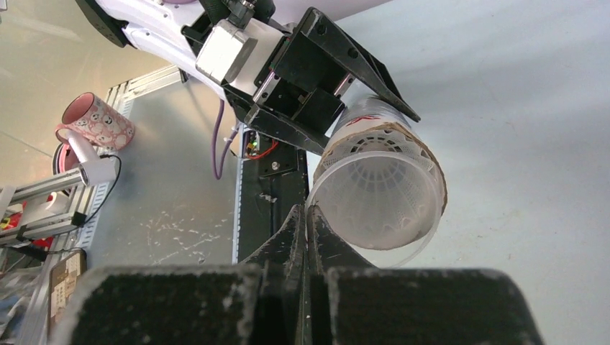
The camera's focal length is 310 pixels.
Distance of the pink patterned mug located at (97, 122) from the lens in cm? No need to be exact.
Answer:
66 centimeters.
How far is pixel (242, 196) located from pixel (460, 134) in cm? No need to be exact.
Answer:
36 centimeters.
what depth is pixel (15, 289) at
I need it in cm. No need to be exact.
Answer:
67 centimeters.
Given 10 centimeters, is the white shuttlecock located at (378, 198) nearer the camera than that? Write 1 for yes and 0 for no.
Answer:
0
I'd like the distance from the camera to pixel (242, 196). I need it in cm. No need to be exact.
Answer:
54 centimeters.
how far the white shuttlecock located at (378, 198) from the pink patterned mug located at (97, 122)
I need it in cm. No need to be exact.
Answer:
71 centimeters.
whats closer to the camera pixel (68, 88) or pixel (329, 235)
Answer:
Pixel (329, 235).
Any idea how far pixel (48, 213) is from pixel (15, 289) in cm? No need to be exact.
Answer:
17 centimeters.
